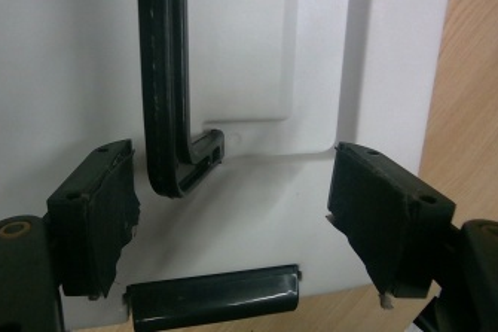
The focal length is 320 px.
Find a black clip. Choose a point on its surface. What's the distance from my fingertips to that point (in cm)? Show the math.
Where the fingertips would meet: pixel (231, 175), depth ≈ 11.4 cm
Black clip: pixel (211, 302), depth ≈ 12.7 cm
Forward = object depth - fingertip depth = 12.7 - 11.4 = 1.3 cm
Right of the fingertips ≈ -0.6 cm
Down from the fingertips ≈ 5.1 cm
Total distance = sqrt(forward^2 + right^2 + down^2) = sqrt(1.3^2 + (-0.6)^2 + 5.1^2) = 5.3 cm
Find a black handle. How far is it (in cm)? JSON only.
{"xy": [167, 87], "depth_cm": 5.9}
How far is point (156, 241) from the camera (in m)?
0.121
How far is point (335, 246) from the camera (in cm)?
13.5
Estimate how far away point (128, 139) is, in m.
0.093
